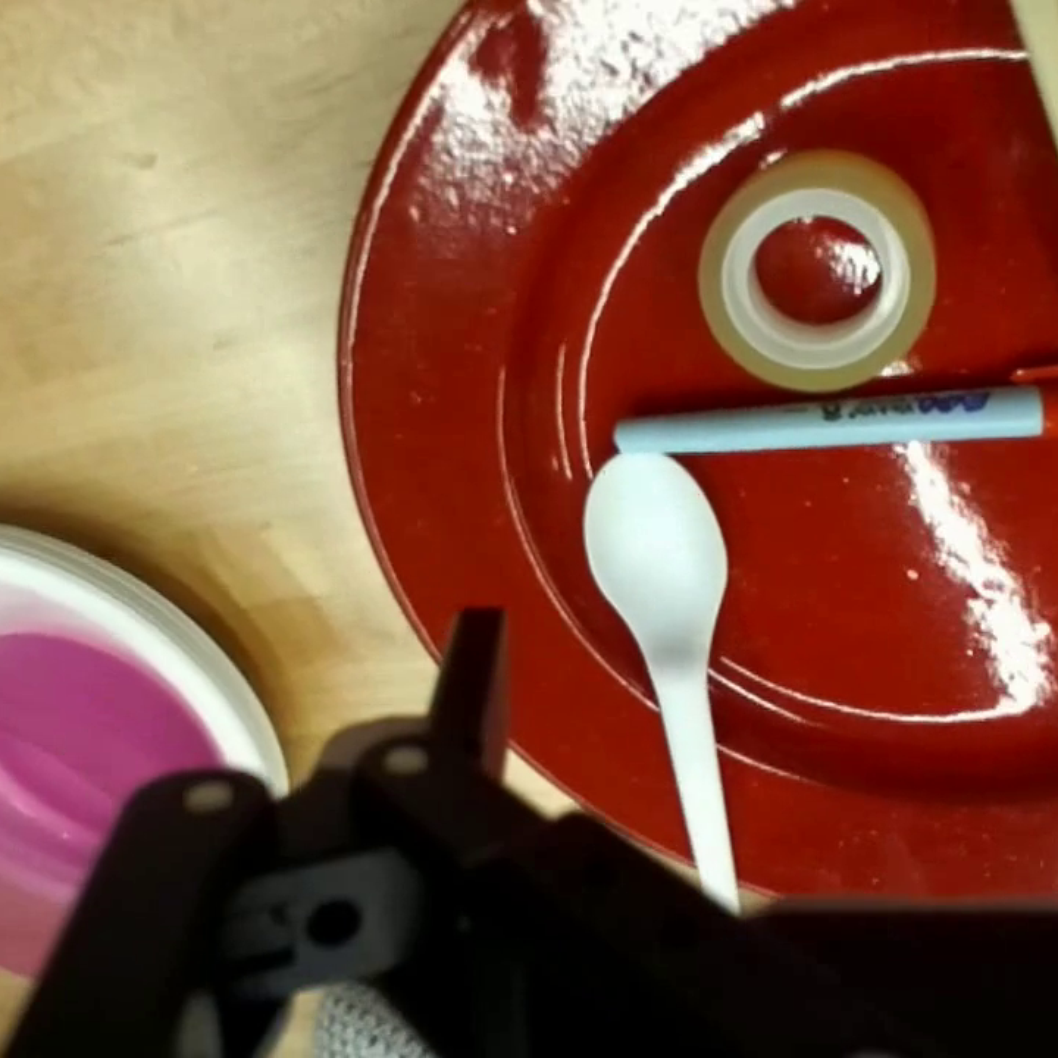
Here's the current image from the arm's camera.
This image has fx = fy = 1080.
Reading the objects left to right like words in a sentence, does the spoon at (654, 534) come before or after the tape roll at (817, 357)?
before
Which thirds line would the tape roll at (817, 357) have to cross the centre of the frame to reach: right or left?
left
